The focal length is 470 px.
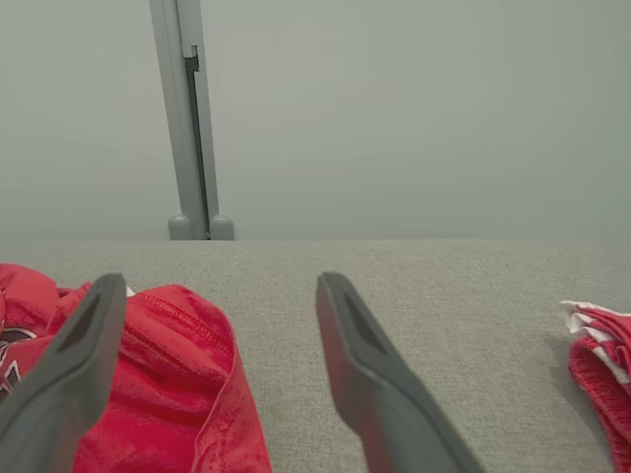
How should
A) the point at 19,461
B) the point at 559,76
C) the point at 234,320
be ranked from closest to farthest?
the point at 19,461 < the point at 234,320 < the point at 559,76

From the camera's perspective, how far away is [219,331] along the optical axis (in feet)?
0.724

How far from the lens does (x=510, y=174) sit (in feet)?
2.481

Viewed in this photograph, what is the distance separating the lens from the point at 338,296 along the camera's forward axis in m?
0.098

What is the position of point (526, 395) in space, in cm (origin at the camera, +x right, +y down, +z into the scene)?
(11.4, 8.9, 28.8)

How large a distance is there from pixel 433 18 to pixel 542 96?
183mm

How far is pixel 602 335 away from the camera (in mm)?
271

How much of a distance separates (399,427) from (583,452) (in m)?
0.231

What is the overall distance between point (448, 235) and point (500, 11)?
0.321 meters

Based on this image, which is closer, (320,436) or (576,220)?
(320,436)

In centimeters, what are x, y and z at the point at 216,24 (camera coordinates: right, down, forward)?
(-13.4, -28.9, 63.2)

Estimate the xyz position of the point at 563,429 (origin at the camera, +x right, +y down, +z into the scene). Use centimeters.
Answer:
(12.5, 10.0, 26.9)

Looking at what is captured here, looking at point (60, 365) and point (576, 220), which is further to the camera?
point (576, 220)

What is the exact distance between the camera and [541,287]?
0.394 metres

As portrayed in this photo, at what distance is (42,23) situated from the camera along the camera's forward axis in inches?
24.18

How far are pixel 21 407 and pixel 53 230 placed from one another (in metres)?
0.829

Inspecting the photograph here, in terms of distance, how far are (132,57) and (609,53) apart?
0.628m

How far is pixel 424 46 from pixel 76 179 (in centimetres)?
56.3

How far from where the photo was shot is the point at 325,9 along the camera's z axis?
0.631m

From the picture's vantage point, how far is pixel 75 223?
0.776m

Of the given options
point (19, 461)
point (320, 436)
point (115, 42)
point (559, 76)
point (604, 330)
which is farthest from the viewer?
point (559, 76)

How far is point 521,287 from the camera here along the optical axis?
0.392 metres

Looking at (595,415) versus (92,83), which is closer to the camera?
(595,415)
